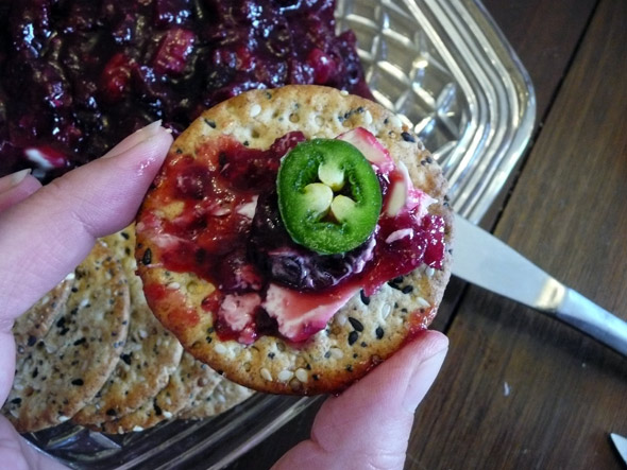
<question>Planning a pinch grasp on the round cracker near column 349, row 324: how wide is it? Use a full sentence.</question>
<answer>The round cracker near column 349, row 324 is approximately 2.4 in in width.</answer>
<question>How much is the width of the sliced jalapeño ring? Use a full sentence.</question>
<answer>Edge to edge, the sliced jalapeño ring spans 0.7 in.</answer>
